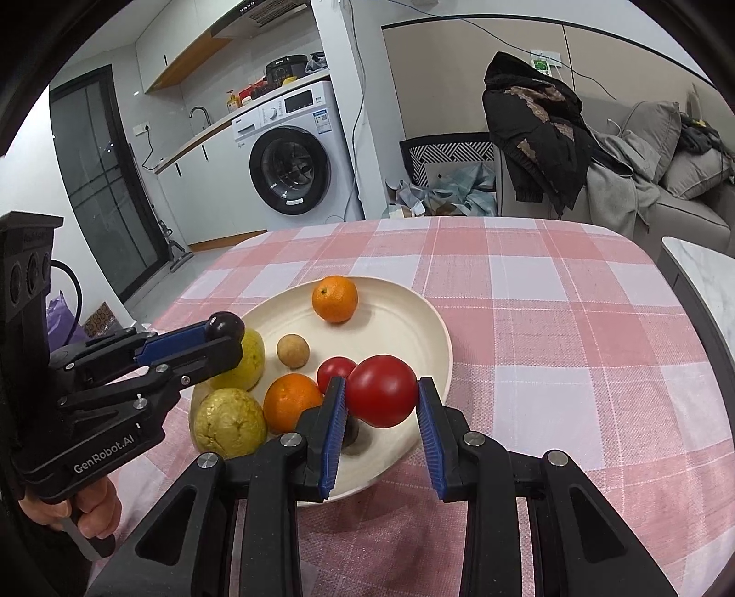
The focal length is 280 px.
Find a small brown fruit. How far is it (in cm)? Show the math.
Position in the image: (292, 351)
Edges: (280, 338), (306, 364)
Size in pixels = sqrt((306 - 280)^2 + (364 - 338)^2) = 37 px
True size ≈ 2.7 cm
Distance from the camera = focal length * true size / size in pixels = 280 * 2.7 / 37 = 20.4 cm
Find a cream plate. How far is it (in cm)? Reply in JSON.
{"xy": [404, 321], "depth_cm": 21.9}
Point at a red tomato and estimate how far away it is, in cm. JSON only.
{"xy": [381, 390], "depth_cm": 10.5}
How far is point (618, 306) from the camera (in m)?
0.187
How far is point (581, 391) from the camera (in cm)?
14.6
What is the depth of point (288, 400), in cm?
15.3
